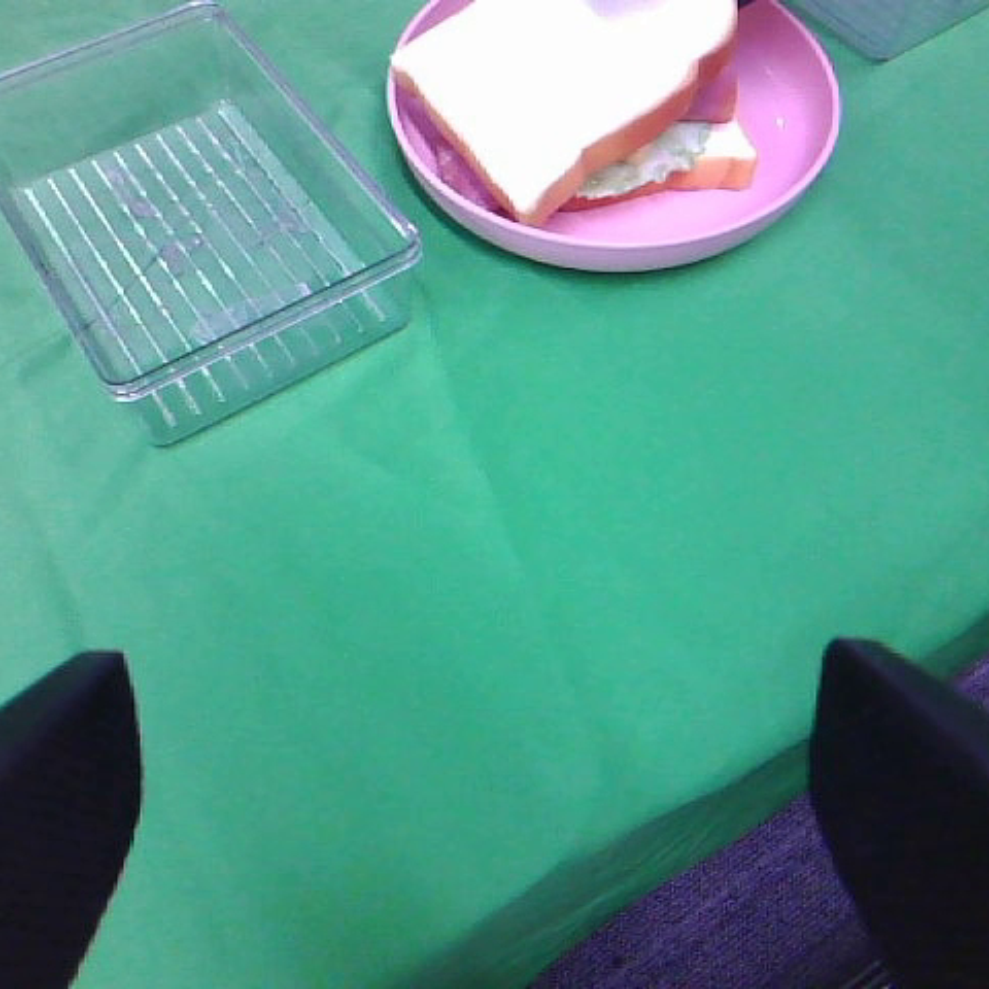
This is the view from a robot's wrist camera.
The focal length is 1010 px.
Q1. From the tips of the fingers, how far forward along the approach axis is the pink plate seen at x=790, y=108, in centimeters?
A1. 41.7

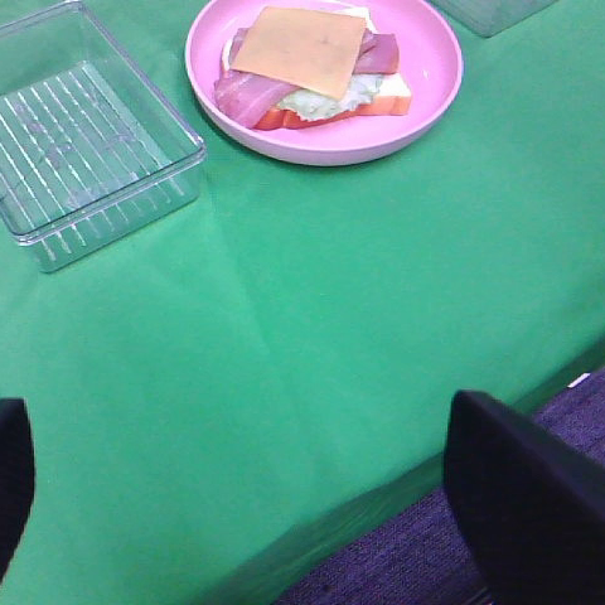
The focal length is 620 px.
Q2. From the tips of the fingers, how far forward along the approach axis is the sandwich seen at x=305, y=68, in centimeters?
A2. 38.3

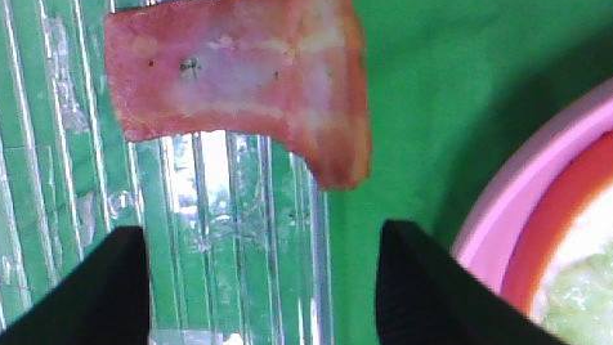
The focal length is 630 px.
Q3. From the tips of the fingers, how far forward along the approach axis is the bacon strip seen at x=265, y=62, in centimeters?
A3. 7.9

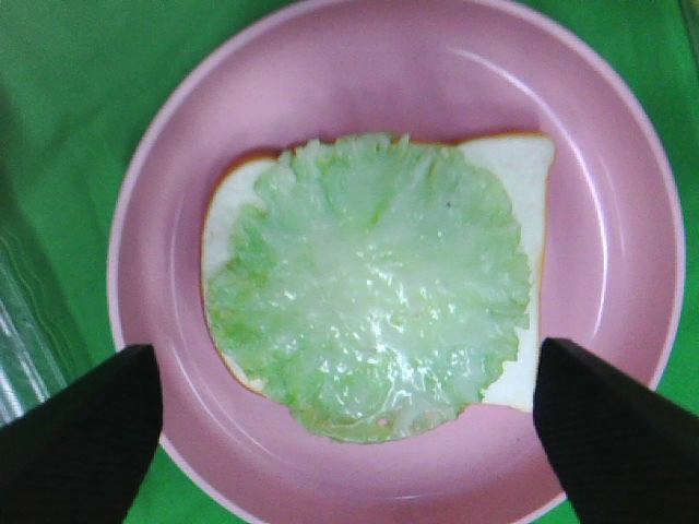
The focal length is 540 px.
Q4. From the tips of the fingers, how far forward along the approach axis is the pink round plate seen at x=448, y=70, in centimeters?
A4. 11.1

